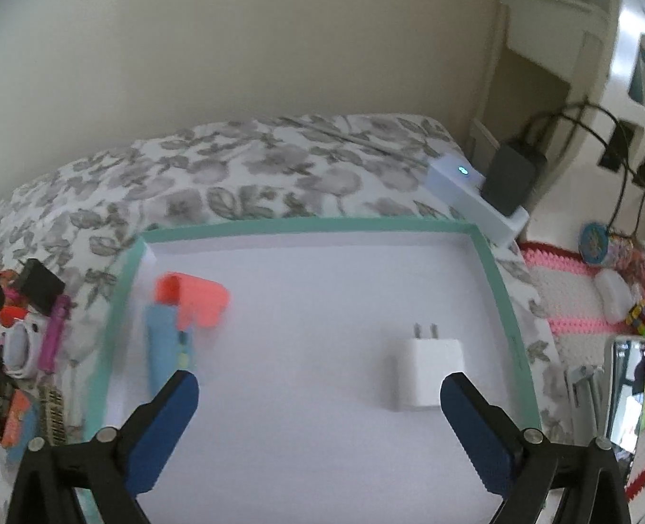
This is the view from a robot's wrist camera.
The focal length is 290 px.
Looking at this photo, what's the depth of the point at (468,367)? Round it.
18 cm.

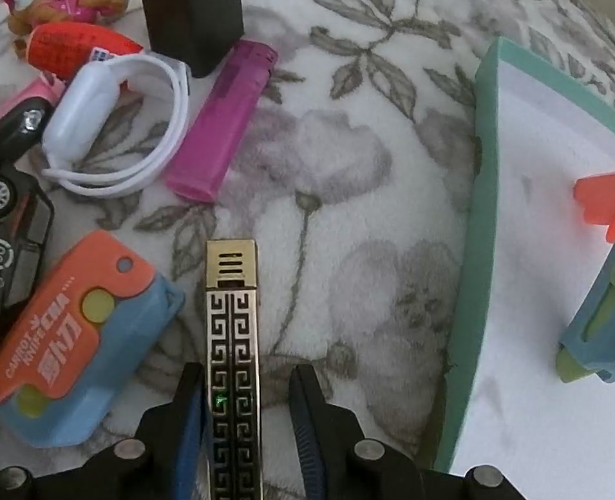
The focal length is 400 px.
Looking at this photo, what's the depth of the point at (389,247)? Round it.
14 cm.

